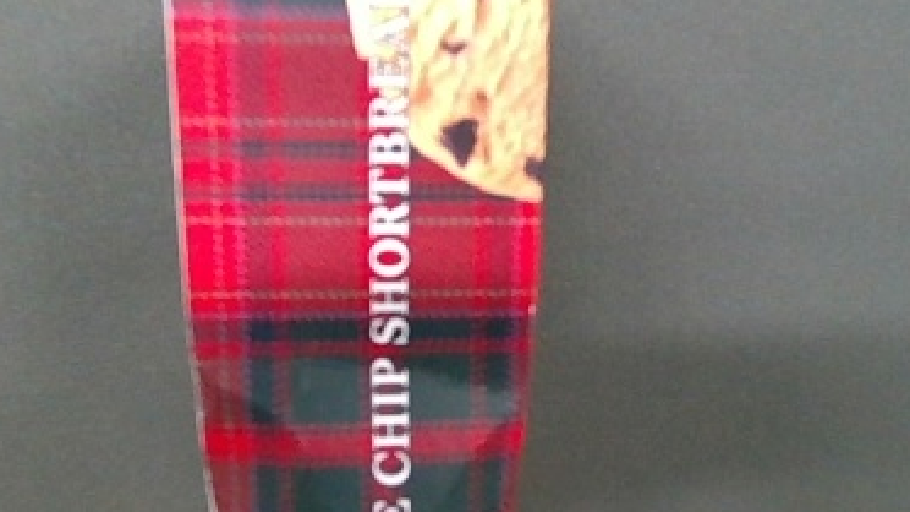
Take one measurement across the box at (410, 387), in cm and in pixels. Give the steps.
True size ≈ 4.0 cm
Edge pixels: (196, 387), (529, 387)
Size in pixels = 529 − 196 = 333 px
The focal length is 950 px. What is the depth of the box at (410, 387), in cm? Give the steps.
Distance = focal length × true size / size in pixels = 950 × 4.0 / 333 = 11.4 cm
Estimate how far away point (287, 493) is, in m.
0.113
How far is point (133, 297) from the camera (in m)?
0.178
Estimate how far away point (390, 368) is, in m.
0.109
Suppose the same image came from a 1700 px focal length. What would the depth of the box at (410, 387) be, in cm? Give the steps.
Distance = focal length × true size / size in pixels = 1700 × 4.0 / 333 = 20.4 cm
